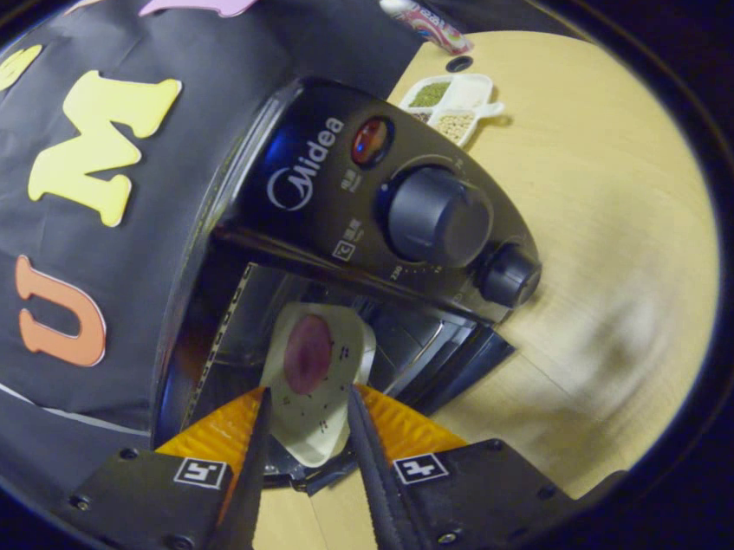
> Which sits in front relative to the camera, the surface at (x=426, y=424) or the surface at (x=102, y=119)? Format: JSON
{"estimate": "surface at (x=426, y=424)"}
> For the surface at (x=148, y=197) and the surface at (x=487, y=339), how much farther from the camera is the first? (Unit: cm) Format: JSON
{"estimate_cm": 20.7}
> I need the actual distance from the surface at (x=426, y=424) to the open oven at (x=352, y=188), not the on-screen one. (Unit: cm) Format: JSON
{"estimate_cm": 10.1}
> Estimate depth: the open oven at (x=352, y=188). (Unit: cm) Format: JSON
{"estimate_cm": 7.5}
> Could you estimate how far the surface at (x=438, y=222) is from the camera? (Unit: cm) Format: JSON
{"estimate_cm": 7.7}
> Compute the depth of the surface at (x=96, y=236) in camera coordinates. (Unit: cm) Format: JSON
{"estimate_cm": 34.4}
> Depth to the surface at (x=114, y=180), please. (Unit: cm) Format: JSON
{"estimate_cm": 32.6}
